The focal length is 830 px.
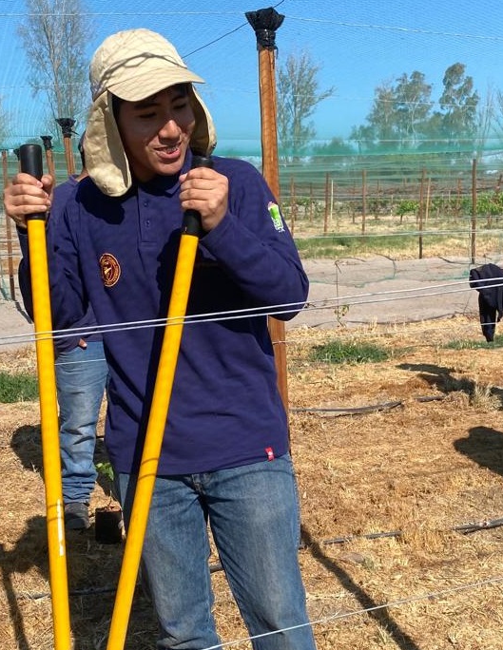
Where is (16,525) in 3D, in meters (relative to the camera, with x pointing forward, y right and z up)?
(4.42, -1.25, -1.07)

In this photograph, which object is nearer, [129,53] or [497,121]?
[129,53]

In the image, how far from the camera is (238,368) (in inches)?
79.1

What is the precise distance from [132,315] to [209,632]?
34.2 inches

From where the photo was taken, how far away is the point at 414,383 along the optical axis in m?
7.13

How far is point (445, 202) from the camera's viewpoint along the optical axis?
1152 inches

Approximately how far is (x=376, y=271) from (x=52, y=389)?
14297 mm

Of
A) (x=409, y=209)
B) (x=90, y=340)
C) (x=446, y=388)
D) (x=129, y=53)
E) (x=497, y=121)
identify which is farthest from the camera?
(x=409, y=209)

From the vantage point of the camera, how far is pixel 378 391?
699 centimetres

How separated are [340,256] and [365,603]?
54.3 feet

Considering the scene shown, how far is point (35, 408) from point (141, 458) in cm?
509

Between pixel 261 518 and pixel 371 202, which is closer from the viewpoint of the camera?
pixel 261 518

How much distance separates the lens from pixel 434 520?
4.24m

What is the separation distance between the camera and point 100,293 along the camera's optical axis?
2.07m

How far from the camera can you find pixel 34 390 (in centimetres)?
739

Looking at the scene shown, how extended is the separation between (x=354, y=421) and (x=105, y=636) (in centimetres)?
321

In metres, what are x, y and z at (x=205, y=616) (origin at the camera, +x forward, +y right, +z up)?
(2.17, -0.12, -0.77)

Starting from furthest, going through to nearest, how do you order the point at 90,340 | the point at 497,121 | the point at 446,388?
the point at 497,121 → the point at 446,388 → the point at 90,340

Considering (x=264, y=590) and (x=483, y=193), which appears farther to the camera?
(x=483, y=193)

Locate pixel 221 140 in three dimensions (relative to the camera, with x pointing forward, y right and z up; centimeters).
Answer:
(1781, -64, 390)

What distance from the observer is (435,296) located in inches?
530

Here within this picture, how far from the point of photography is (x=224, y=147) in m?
17.9

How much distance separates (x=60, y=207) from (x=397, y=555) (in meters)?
2.50
